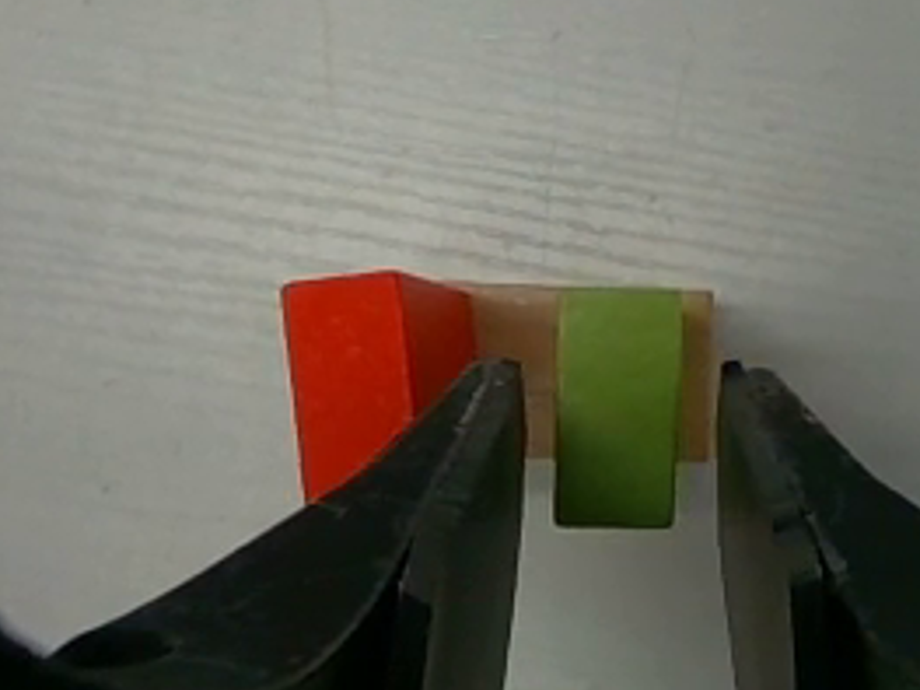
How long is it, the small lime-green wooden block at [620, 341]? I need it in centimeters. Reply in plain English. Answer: Somewhere around 2.5 centimeters.
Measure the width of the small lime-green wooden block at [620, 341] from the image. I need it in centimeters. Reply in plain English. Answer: Around 1.3 centimeters, I'd say.
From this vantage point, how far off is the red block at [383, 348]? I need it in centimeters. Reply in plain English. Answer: It's 14.6 centimeters away.
